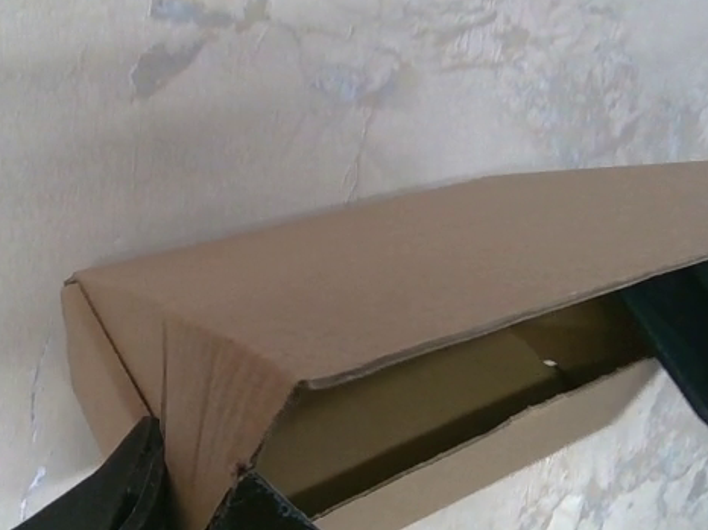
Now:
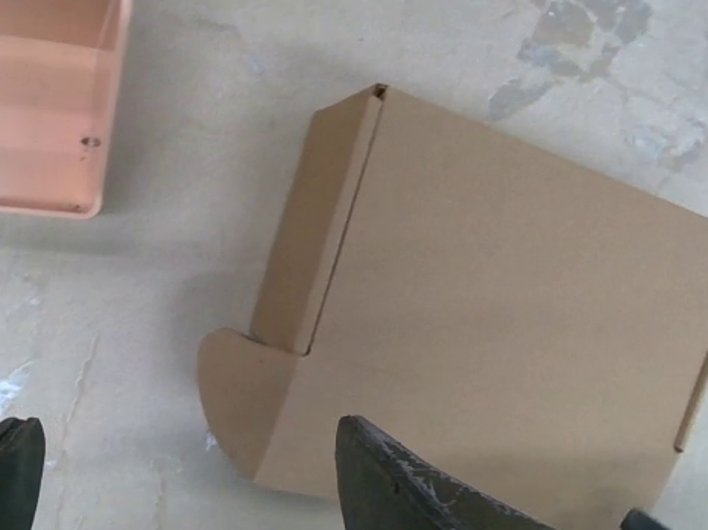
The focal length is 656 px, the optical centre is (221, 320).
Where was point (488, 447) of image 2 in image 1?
hidden
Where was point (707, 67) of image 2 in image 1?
out of view
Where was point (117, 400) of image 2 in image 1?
out of view
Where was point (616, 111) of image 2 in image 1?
[290, 56]
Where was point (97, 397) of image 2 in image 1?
out of view
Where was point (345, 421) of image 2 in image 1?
on the gripper
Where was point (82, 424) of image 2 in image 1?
out of view
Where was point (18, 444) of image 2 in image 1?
on the gripper
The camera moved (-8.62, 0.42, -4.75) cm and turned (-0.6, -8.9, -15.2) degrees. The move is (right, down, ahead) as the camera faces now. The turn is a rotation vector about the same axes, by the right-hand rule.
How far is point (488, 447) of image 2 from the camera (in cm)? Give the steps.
In image 1: hidden, so can't triangulate
Depth ≈ 24.1 cm
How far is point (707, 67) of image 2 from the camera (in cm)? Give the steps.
In image 1: out of view, so can't triangulate
Depth ≈ 30.0 cm
